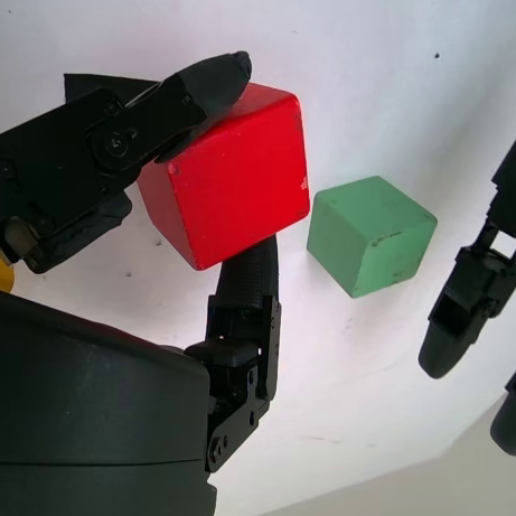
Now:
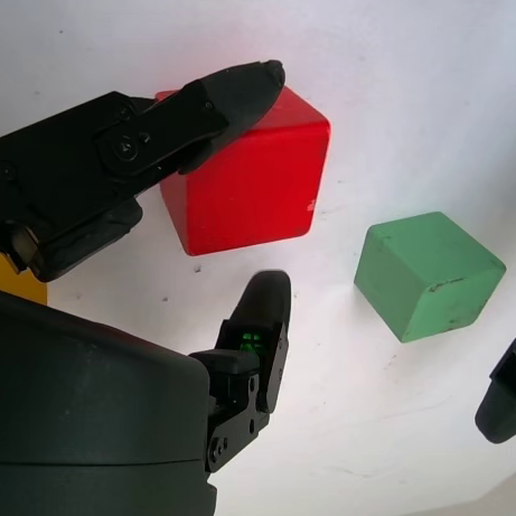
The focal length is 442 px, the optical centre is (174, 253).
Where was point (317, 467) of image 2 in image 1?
[289, 436]
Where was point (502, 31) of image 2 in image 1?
[413, 5]
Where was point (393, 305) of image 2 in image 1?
[342, 263]
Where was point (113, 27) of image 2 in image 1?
[60, 8]
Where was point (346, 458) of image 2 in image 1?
[316, 424]
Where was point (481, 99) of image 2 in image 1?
[403, 67]
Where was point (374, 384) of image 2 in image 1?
[335, 348]
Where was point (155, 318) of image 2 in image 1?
[122, 295]
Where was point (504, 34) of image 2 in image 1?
[416, 7]
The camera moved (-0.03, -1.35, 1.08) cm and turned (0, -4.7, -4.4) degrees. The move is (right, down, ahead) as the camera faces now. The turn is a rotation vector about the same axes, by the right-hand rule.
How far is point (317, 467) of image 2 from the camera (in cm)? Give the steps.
Same point in image 1: (289, 436)
Lens distortion: small
Corrected for the turn = (289, 436) rotated by (0, 4.7, 4.4) degrees = (314, 450)
Shift in y = 450 − 467 = -17 px
Pixels from centre = 450 − 253 = 197 px
Depth = (focal length × move down − pixels from centre × move ahead) / shift = (442 × (-1.35) − 197 × 1.08) / (-17) = (-596.7 − 212.76) / (-17) = -809.46 / (-17) = 47.6 cm
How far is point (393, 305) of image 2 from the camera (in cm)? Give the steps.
Same point in image 1: (342, 263)
Lens distortion: small
Corrected for the turn = (342, 263) rotated by (0, 4.7, 4.4) degrees = (384, 278)
Shift in y = 278 − 305 = -27 px
Pixels from centre = 278 − 253 = 25 px
Depth = (focal length × move down − pixels from centre × move ahead) / shift = (442 × (-1.35) − 25 × 1.08) / (-27) = (-596.7 − 27) / (-27) = -623.7 / (-27) = 23.1 cm
